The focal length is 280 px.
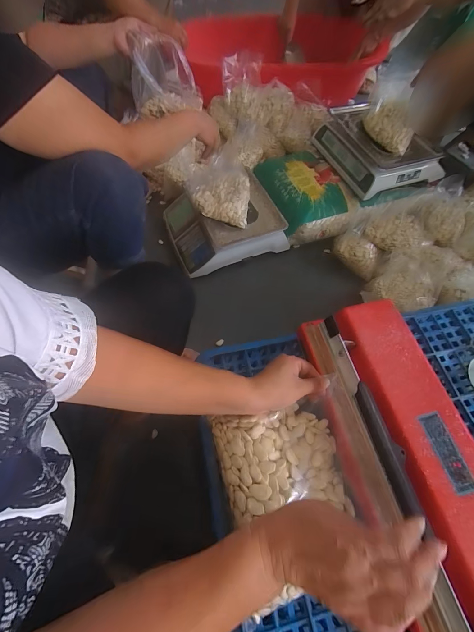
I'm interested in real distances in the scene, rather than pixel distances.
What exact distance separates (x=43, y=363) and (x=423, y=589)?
367 millimetres

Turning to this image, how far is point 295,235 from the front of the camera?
918 mm

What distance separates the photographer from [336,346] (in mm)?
394

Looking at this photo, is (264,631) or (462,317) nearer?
(264,631)

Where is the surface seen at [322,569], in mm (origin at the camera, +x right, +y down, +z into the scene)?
(71, 210, 233)

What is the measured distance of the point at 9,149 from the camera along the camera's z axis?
471 mm

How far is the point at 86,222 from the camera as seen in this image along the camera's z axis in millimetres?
501

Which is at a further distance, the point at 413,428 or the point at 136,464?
the point at 136,464

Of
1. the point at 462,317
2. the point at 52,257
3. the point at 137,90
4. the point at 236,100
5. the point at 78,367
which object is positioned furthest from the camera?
the point at 236,100

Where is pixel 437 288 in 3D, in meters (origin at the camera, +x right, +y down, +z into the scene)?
(0.592, -0.082, 0.829)

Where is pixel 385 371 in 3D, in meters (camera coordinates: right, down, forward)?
(0.202, 0.075, 0.382)

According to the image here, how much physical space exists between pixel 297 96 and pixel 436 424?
1270 mm

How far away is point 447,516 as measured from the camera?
30.6 centimetres

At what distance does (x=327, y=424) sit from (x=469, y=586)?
19.5 centimetres

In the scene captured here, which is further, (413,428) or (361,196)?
(361,196)

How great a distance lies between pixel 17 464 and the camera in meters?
0.197

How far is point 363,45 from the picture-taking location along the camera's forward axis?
123.0 cm

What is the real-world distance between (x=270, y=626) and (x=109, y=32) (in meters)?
1.066

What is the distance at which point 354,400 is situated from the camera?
0.366 meters

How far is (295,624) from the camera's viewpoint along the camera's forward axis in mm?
327

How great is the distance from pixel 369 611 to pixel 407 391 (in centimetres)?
23.3

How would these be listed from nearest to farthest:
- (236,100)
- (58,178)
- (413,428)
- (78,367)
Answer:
(78,367)
(413,428)
(58,178)
(236,100)

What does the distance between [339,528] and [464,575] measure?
166 millimetres
